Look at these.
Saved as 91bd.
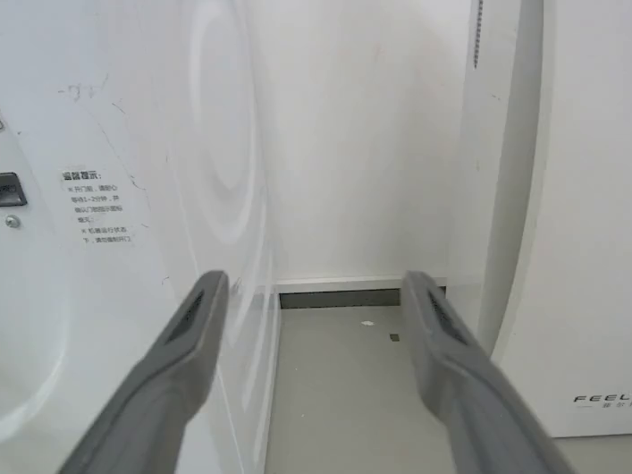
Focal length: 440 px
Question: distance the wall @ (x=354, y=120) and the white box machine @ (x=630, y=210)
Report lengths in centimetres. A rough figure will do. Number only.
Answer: 44

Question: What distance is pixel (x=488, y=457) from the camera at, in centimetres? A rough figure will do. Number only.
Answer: 7

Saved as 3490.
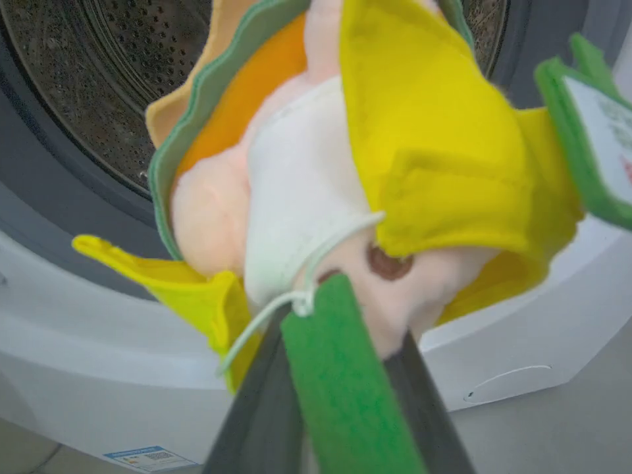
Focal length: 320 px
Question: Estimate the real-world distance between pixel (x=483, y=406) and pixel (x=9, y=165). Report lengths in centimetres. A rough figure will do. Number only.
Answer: 56

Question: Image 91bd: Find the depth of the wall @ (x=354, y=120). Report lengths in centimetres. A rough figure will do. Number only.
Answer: 75

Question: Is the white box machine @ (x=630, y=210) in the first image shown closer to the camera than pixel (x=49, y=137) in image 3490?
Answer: Nope.

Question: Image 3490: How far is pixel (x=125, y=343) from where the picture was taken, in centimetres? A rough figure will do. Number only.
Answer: 27

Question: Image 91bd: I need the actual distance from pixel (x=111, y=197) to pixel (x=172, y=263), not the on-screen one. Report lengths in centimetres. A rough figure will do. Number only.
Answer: 6

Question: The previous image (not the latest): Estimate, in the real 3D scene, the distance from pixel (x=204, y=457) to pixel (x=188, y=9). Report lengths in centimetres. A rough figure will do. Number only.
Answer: 38

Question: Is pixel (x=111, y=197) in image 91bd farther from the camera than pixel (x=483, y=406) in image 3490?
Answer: Nope.

